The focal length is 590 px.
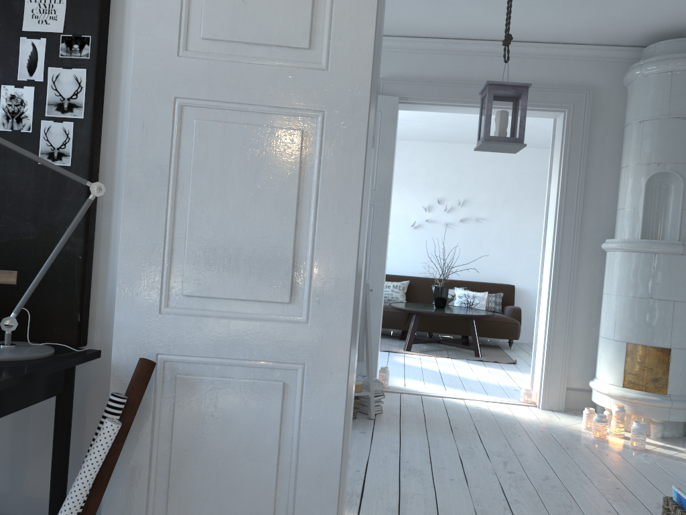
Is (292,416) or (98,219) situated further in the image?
(98,219)

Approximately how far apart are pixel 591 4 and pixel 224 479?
12.1 feet

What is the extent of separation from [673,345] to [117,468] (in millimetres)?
3658

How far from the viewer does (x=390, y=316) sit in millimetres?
7777

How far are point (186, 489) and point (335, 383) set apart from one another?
518 millimetres

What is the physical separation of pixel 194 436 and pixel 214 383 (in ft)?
0.53

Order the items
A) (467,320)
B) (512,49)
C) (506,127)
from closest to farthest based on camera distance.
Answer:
(506,127) < (512,49) < (467,320)

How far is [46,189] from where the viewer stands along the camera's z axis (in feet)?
5.90

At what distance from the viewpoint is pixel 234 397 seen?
169 cm

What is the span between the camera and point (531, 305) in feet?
28.1

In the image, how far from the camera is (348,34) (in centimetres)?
167

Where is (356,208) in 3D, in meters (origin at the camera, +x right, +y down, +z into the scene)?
(0.04, -0.17, 1.69)

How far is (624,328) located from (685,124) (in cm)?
144

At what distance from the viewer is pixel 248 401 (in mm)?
1688

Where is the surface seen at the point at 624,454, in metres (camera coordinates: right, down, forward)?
(1.71, 1.14, 3.62)

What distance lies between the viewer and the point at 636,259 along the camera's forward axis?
4.09m

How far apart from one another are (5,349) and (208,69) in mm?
918

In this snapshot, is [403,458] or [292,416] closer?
[292,416]

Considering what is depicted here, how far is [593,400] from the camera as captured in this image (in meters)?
4.38

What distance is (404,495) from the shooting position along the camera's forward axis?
9.01 feet

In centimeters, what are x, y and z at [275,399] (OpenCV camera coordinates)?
(-19, 37, 169)

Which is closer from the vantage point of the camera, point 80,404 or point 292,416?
point 292,416

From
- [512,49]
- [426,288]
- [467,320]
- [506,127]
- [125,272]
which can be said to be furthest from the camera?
[426,288]
